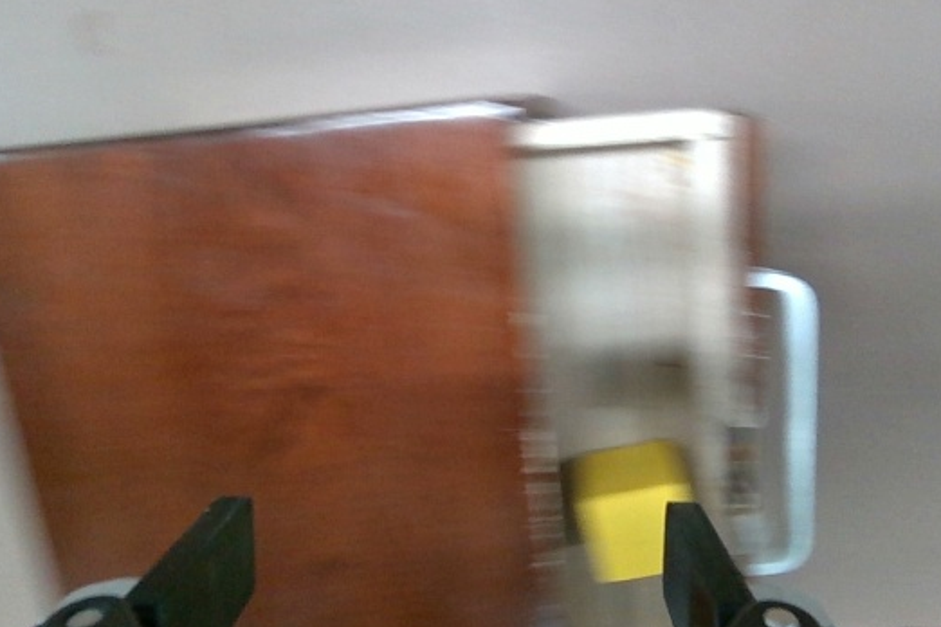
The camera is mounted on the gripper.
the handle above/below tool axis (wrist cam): Up 2.5 centimeters
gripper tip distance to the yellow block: 20.7 centimeters
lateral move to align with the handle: Right 15.2 centimeters
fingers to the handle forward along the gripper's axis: 17.8 centimeters
